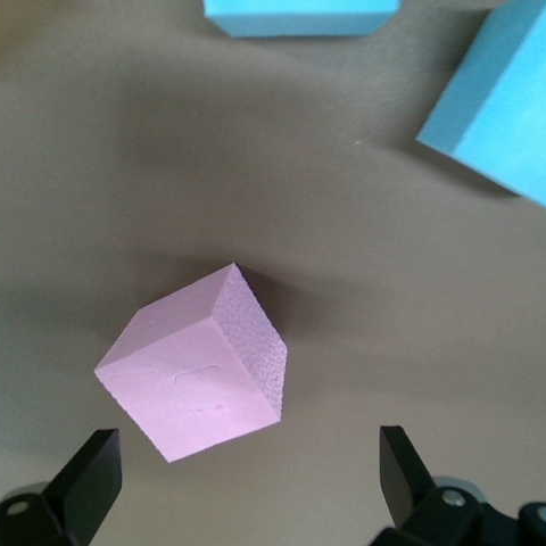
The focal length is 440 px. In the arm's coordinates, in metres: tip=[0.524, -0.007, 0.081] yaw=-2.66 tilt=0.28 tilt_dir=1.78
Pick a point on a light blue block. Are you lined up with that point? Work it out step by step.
Light blue block: pixel (538, 110)
Spot straight below the gripper: (257, 392)
Error right in the image ≈ 0.094 m
Error up in the image ≈ 0.113 m
Image right, in the arm's axes = (cos(yaw), sin(yaw)) = (cos(-2.66), sin(-2.66)) = (-0.886, -0.463)
Image up, in the arm's axes = (-sin(yaw), cos(yaw)) = (0.463, -0.886)
Move = error right × image right + error up × image up = 0.094 × (-0.886, -0.463) + 0.113 × (0.463, -0.886) = (-0.031, -0.144) m
Goal = tip + move = (0.524, -0.007) + (-0.031, -0.144) = (0.493, -0.151) m
Distance to move = √((-0.031)² + (-0.144)²) = 0.147 m
Lined up (within 0.02 m)? 0.147 ≥ 0.02, so no
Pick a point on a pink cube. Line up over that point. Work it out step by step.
Pink cube: pixel (193, 369)
Spot straight below the gripper: (257, 392)
Error right in the image ≈ -0.027 m
Error up in the image ≈ 0.012 m
Image right, in the arm's axes = (cos(yaw), sin(yaw)) = (cos(-2.66), sin(-2.66)) = (-0.886, -0.463)
Image up, in the arm's axes = (-sin(yaw), cos(yaw)) = (0.463, -0.886)
Move = error right × image right + error up × image up = -0.027 × (-0.886, -0.463) + 0.012 × (0.463, -0.886) = (0.029, 0.002) m
Goal = tip + move = (0.524, -0.007) + (0.029, 0.002) = (0.553, -0.005) m
Distance to move = √(0.029² + 0.002²) = 0.029 m
Lined up before moving (within 0.02 m)? 0.029 ≥ 0.02, so no
